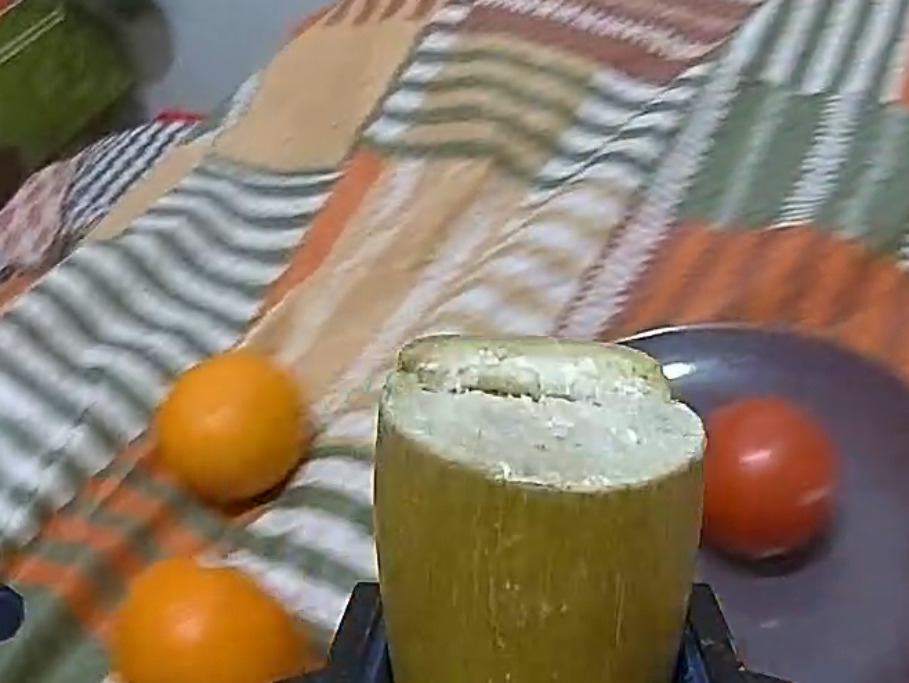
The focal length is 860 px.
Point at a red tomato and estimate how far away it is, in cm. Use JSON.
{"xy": [767, 463], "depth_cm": 24.7}
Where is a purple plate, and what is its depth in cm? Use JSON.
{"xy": [875, 620], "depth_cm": 23.3}
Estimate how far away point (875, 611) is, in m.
0.235
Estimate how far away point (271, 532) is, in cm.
31.5
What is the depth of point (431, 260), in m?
0.420
